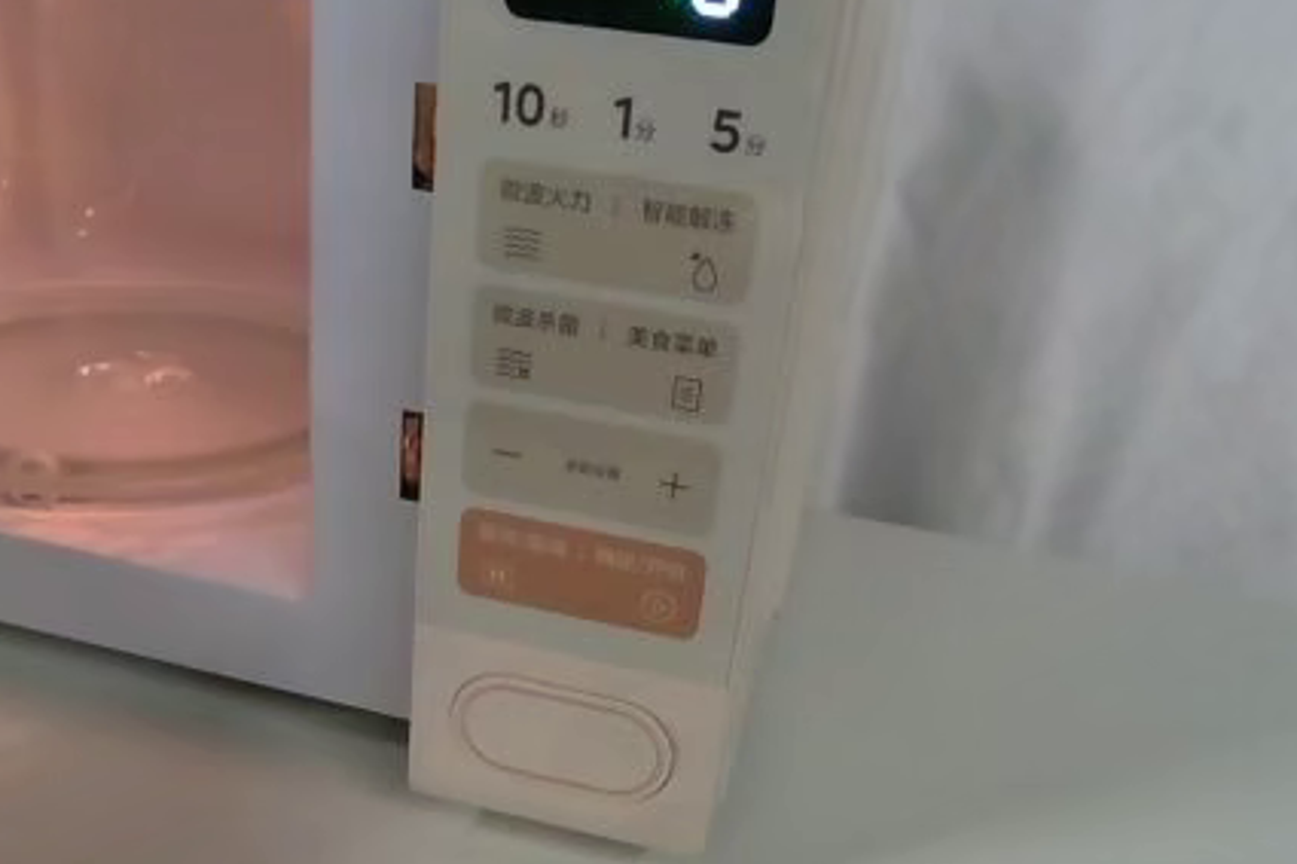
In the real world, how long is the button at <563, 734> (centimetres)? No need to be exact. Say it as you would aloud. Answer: Six centimetres
